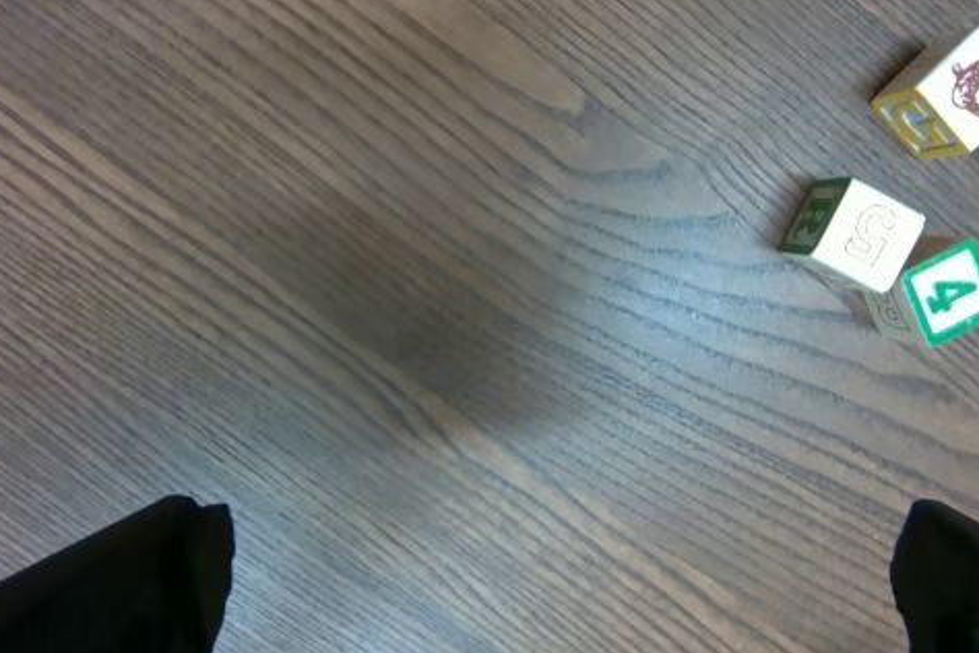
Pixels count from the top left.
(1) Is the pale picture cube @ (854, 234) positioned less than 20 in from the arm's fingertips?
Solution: Yep
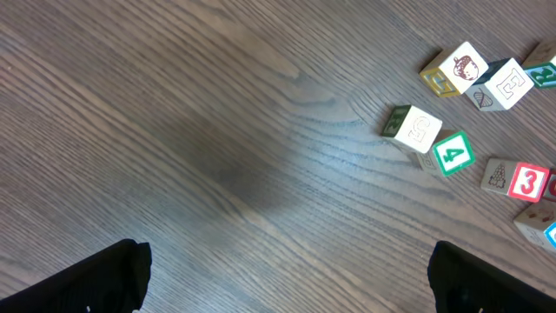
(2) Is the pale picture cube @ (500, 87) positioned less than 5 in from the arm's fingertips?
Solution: Nope
